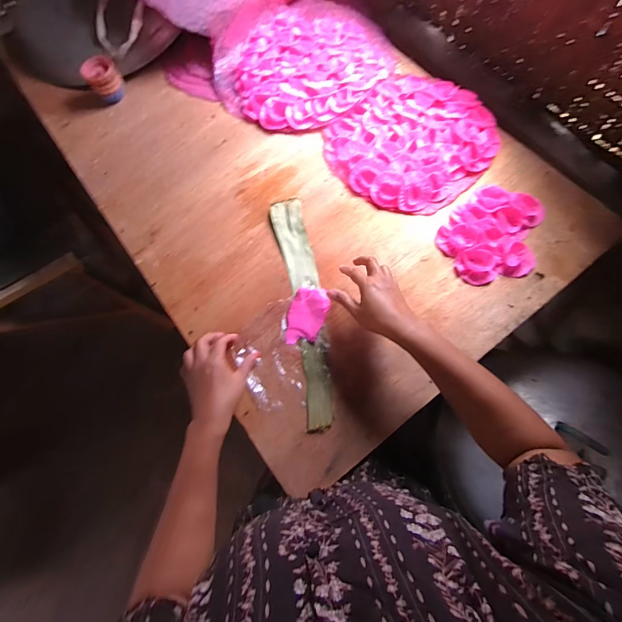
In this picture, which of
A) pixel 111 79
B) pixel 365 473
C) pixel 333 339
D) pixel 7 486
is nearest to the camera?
pixel 365 473

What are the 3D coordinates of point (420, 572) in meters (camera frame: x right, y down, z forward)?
(0.085, 0.203, 0.255)

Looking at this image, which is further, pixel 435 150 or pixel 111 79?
pixel 111 79

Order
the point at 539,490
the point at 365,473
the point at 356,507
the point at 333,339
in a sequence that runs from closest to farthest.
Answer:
the point at 539,490 < the point at 356,507 < the point at 365,473 < the point at 333,339

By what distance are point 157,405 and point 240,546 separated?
1.342m

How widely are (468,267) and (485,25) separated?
23.04 inches

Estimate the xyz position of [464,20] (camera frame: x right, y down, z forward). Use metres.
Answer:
(0.353, -0.669, 0.754)

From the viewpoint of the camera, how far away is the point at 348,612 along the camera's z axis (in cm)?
23.9

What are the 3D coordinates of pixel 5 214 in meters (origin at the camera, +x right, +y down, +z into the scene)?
(-0.872, -0.274, 0.935)

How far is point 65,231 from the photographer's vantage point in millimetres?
1055

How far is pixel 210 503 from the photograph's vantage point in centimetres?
42.5

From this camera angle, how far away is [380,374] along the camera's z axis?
20.80 inches

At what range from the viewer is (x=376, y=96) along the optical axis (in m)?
0.670

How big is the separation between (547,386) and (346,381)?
1.393ft

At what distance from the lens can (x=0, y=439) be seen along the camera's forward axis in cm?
128.5

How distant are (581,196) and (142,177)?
84.6 centimetres

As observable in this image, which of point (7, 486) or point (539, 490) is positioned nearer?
point (539, 490)

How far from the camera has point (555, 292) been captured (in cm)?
54.2

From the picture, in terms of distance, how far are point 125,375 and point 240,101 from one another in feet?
4.011

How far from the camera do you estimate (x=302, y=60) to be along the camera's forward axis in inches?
28.08

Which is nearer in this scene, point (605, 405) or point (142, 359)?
point (605, 405)

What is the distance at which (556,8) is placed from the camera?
0.616 m

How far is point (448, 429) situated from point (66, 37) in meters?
1.179
